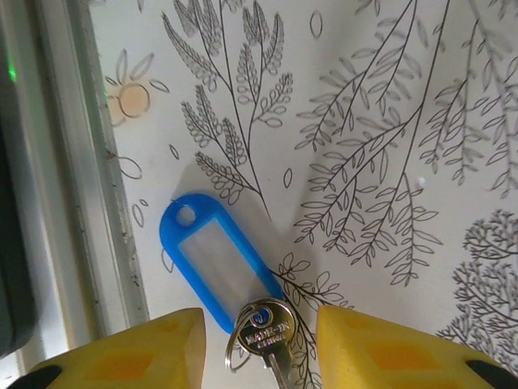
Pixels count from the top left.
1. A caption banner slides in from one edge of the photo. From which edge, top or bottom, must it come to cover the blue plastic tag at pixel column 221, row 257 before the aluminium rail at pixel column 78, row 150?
Bottom.
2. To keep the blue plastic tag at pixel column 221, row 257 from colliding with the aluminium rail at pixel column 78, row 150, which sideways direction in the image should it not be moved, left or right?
Left.
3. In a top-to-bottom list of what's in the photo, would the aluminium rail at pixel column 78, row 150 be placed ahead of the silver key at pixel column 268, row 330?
Yes.
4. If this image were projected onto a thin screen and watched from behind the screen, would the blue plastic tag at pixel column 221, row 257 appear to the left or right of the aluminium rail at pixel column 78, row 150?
Left.
